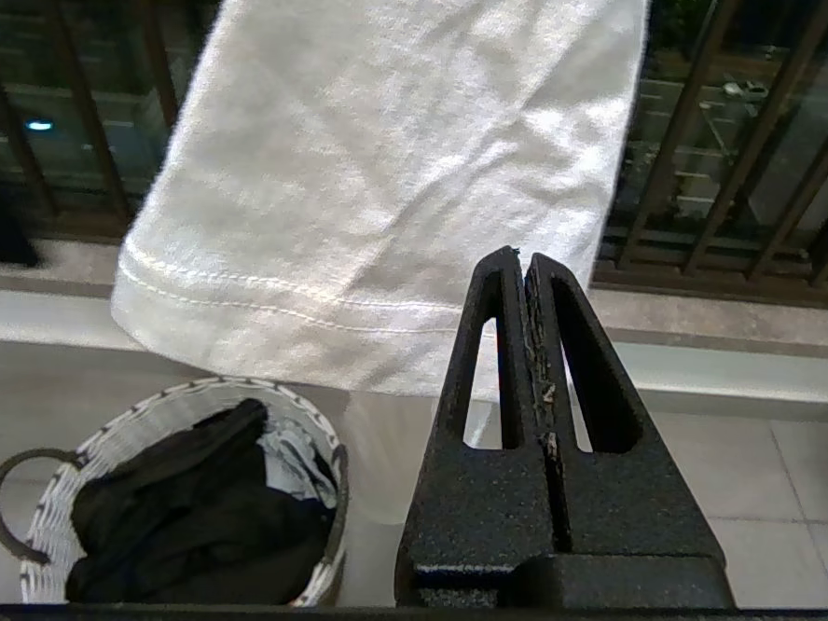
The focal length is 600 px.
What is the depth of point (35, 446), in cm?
107.9
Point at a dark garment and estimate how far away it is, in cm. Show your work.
Pixel: (201, 538)
Endpoints: (76, 499), (319, 503)
Apparent size = √((319 − 76)² + (503 − 499)²) = 243 px
Actual size ≈ 29.5 cm
Distance = focal length × actual size ÷ apparent size = 600 × 29.5 ÷ 243 = 72.8 cm
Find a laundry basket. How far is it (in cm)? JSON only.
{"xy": [164, 414], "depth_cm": 81.9}
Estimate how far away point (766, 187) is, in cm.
103.9
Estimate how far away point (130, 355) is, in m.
1.173
